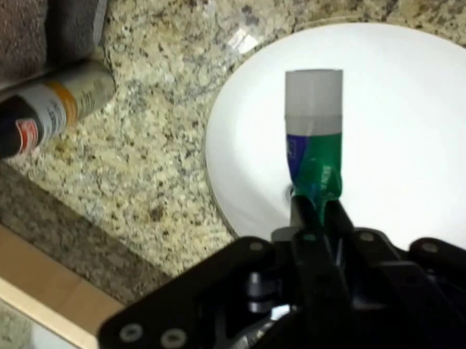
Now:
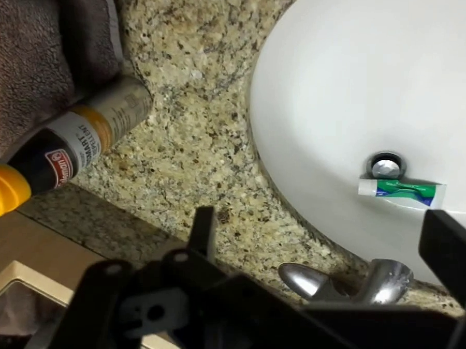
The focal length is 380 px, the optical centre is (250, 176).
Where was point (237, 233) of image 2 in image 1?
[165, 232]
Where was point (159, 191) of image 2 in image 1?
[95, 179]
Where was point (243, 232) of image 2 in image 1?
[171, 232]
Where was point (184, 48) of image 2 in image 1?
[164, 51]
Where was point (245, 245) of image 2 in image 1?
[170, 245]
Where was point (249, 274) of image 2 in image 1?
[168, 272]
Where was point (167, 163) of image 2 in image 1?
[112, 153]
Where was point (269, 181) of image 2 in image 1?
[210, 189]
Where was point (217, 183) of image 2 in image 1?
[159, 182]
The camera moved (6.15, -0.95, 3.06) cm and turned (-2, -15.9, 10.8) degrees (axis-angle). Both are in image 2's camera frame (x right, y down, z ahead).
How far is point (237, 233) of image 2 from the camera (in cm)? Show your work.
Match in image 1: (165, 232)
Lens distortion: small
With the camera's turn undone = (165, 232) rotated by (2, 15.9, -10.8) degrees = (282, 222)
Parallax in x = 282 - 237 = 45 px
Pixels from centre = 282 - 250 = 32 px
Depth = (focal length × move right - pixels from centre × move ahead) / parallax = (380 × 6.15 - 32 × 3.06) / 45 = (2337 - 97.92) / 45 = 2239.08 / 45 = 49.8 cm
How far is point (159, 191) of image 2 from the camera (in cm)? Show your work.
Match in image 1: (95, 179)
Lens distortion: small
With the camera's turn undone = (95, 179) rotated by (2, 15.9, -10.8) degrees = (209, 183)
Parallax in x = 209 - 159 = 50 px
Pixels from centre = 209 - 250 = -41 px
Depth = (focal length × move right - pixels from centre × move ahead) / parallax = (380 × 6.15 - (-41) × 3.06) / 50 = (2337 - (-125.46)) / 50 = 2462.46 / 50 = 49.2 cm
